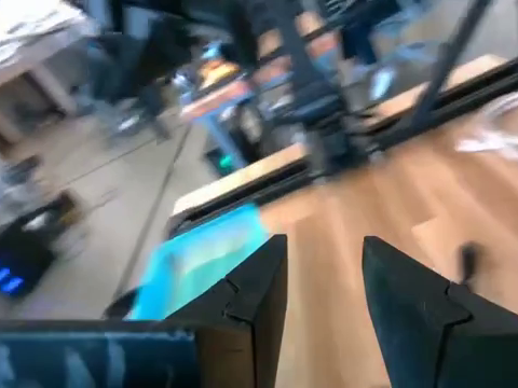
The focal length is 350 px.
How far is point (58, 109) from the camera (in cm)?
484.9
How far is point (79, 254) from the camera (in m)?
3.073
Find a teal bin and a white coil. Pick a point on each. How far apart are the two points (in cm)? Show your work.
Teal bin: at (198, 258), depth ≈ 59.8 cm
White coil: at (494, 139), depth ≈ 50.4 cm
Difference across the image ≈ 49.4 cm
Depth difference = 59.8 - 50.4 = 9.4 cm
Straight-line distance = sqrt(difference across the image^2 + depth difference^2) = sqrt(49.4^2 + 9.4^2) = 50.3 cm
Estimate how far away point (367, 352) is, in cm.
35.6
